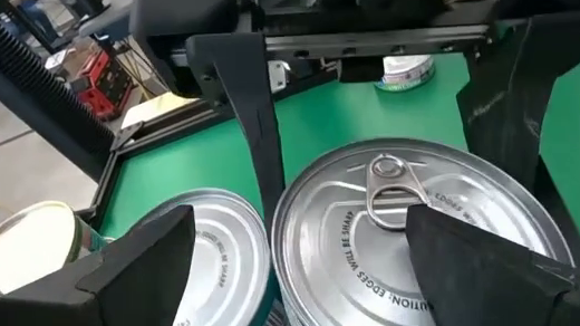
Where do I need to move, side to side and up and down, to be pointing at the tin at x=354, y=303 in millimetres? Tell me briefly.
Needs 13mm to the right and 16mm down to point at the tin at x=354, y=303.

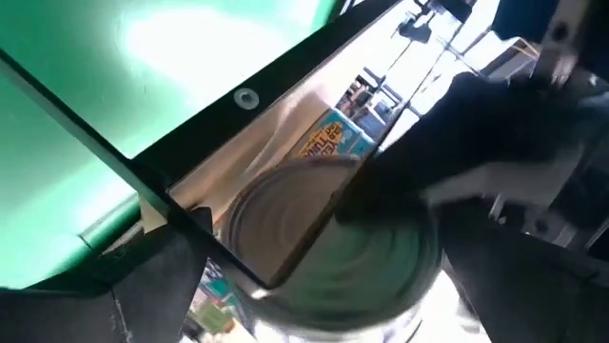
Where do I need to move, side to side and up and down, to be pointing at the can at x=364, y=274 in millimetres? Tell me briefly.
Needs 9mm to the right and 9mm down to point at the can at x=364, y=274.

